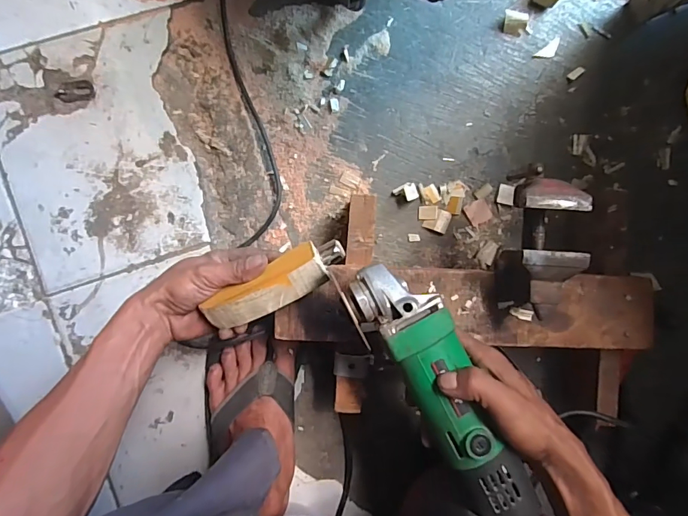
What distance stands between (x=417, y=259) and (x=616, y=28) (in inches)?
16.26

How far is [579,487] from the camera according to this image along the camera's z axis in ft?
1.14

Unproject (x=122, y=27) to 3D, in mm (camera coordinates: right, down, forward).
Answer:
(-273, -286, 529)

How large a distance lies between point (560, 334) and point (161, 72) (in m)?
0.57

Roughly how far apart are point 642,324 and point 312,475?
43.2cm

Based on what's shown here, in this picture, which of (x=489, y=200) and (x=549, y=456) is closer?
(x=549, y=456)

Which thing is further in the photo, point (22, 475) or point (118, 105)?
point (118, 105)

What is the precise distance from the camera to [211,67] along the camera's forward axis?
1.789 feet

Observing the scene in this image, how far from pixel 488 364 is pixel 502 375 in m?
0.01

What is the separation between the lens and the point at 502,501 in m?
0.36

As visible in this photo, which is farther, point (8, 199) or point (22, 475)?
point (8, 199)

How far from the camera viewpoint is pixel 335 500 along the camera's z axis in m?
0.58

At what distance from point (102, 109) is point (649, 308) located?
680 millimetres

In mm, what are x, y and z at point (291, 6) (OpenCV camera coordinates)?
(-68, -326, 537)

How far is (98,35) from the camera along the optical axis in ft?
1.73

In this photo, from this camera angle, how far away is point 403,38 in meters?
0.54

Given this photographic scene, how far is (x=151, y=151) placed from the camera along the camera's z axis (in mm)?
541

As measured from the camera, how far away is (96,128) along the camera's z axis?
0.54m

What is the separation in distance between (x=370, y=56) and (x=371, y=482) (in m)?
0.55

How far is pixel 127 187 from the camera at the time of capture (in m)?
0.54

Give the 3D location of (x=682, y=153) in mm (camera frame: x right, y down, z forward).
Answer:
(456, -140, 539)
